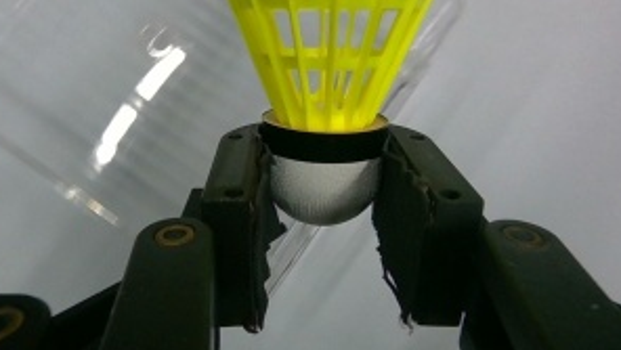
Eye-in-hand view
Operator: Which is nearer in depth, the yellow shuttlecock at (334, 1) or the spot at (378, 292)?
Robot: yellow shuttlecock at (334, 1)
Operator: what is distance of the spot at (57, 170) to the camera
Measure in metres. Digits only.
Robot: 0.248
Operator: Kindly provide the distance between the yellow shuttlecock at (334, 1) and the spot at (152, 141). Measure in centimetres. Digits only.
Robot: 19.9
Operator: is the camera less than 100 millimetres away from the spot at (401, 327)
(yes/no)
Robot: No.
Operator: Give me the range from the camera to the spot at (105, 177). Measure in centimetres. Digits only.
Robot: 25.0
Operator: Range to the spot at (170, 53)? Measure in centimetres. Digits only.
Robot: 25.2
